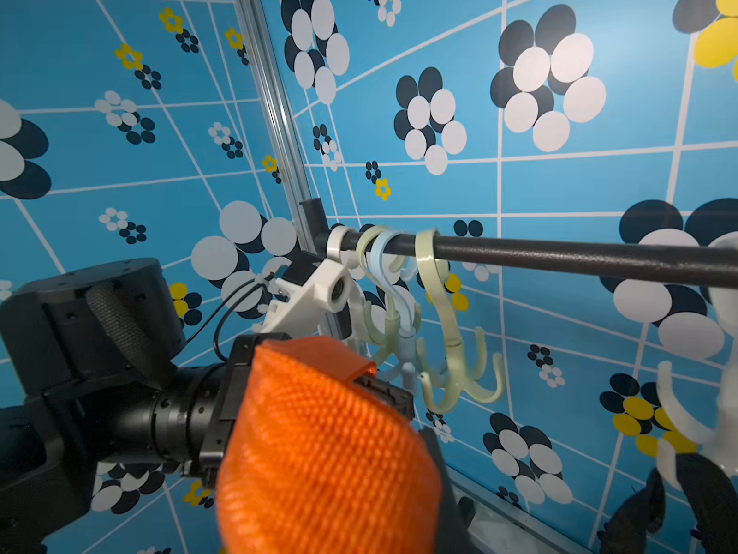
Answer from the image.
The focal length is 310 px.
[INFO] the surface at (245, 218) z-depth (m): 0.64
[INFO] line length the surface at (166, 443) to the surface at (543, 503) (m): 0.62
[INFO] the surface at (58, 231) rearward offset from the surface at (128, 327) (m): 0.29
[INFO] camera-nearest of the surface at (166, 443) and the surface at (543, 503): surface at (166, 443)
[INFO] sensor-to-surface at (108, 22) distance (m): 0.49
[INFO] the surface at (114, 498) depth estimate (m): 0.57
[INFO] the surface at (58, 231)–the surface at (245, 218) distance (m): 0.25
[INFO] point-to-point distance the surface at (128, 327)–the surface at (108, 22) (m): 0.52
